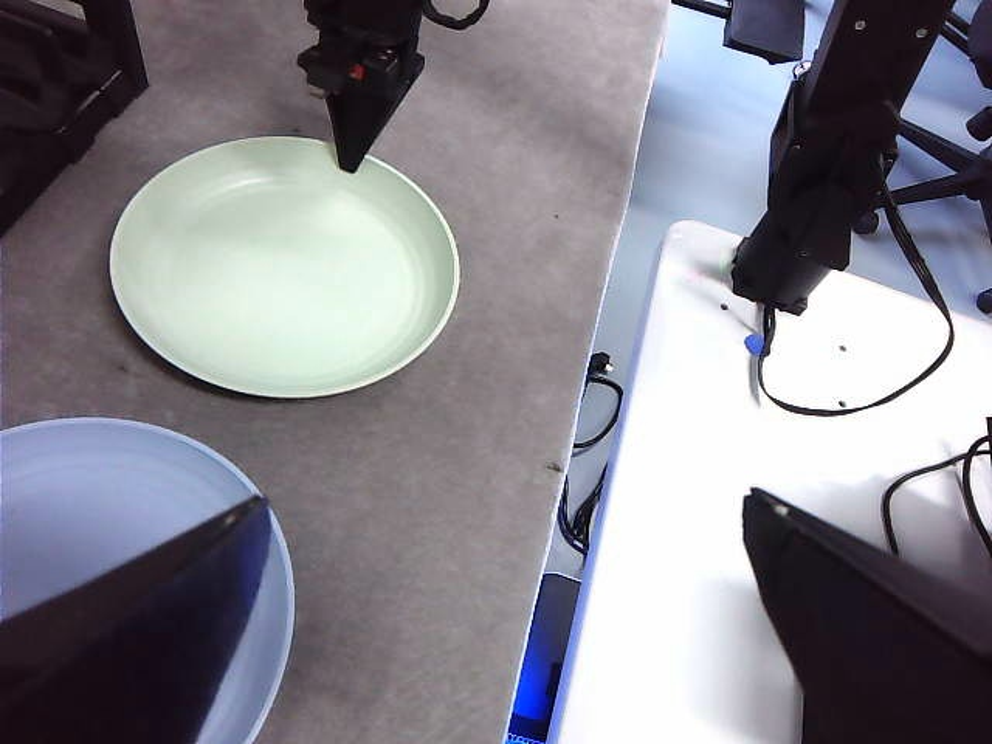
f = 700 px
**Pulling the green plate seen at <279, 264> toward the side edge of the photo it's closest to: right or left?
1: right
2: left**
2: left

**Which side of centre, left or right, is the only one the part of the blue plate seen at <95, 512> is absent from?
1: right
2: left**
1: right

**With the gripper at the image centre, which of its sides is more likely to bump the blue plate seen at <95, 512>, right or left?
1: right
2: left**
2: left

